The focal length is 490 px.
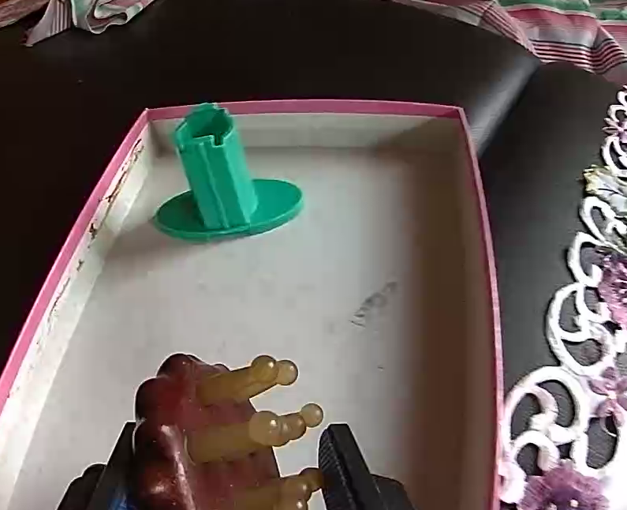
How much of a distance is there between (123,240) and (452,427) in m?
0.190

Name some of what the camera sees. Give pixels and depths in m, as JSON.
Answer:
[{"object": "pink-rimmed box lid", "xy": [489, 307], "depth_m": 0.173}]

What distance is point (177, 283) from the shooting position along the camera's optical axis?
0.742ft

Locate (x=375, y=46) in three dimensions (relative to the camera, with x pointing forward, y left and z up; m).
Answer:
(0.372, -0.056, 0.171)

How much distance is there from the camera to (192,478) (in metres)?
0.087

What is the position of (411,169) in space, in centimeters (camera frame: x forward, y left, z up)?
(26.3, -5.5, 4.8)

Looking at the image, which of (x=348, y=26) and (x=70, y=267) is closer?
(x=70, y=267)

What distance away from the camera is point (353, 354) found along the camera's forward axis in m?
0.196

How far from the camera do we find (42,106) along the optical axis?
37.4cm

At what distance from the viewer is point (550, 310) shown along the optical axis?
20.5 centimetres

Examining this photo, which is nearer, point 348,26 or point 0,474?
point 0,474

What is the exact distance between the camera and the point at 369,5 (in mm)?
430

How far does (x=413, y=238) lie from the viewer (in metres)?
0.232

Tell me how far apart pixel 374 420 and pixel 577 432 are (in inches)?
3.47

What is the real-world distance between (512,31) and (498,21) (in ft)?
0.055

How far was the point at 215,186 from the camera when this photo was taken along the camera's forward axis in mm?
219

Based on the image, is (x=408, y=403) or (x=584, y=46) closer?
(x=408, y=403)

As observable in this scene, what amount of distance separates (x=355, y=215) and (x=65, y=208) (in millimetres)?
182
